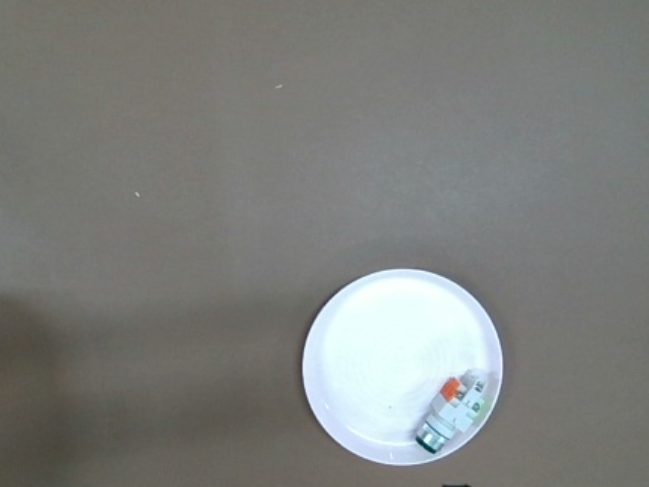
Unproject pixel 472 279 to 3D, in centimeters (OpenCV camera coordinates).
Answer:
(14.0, 3.4, 55.7)

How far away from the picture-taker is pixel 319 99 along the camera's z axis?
557mm

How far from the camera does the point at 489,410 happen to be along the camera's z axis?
53.3 centimetres

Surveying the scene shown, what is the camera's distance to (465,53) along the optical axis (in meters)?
0.557

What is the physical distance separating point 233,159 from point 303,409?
248 millimetres

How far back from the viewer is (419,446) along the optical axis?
0.545 metres

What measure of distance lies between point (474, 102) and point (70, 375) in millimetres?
467

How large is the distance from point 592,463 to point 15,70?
0.670 meters

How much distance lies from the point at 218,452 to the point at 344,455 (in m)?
0.123

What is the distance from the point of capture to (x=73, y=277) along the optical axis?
55.8 centimetres

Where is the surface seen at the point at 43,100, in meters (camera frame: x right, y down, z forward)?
(-0.268, -0.136, 0.558)

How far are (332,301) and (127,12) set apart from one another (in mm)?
332

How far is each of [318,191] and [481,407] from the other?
0.252 metres

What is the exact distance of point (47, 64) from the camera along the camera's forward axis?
0.558 meters

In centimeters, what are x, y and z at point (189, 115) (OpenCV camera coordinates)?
(-12.7, -12.0, 55.8)

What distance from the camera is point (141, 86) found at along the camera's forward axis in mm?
558

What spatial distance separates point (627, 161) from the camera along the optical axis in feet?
1.826

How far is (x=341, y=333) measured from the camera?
552 mm
